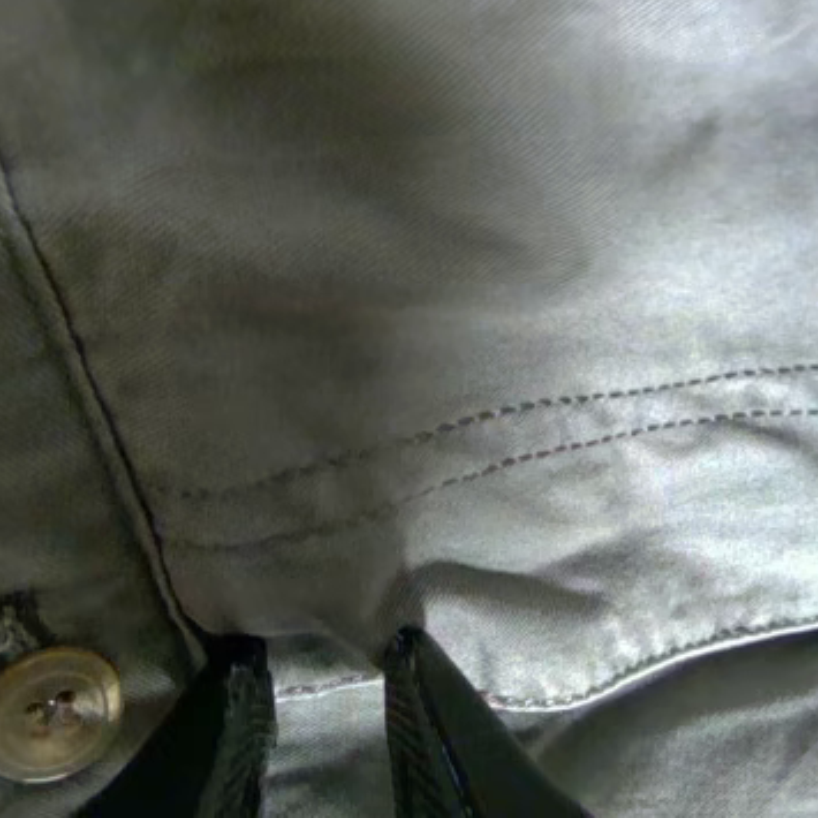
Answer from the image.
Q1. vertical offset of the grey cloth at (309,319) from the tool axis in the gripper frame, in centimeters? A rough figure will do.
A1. up by 4 centimeters

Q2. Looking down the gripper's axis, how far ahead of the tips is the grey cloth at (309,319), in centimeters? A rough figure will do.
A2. 2 centimeters

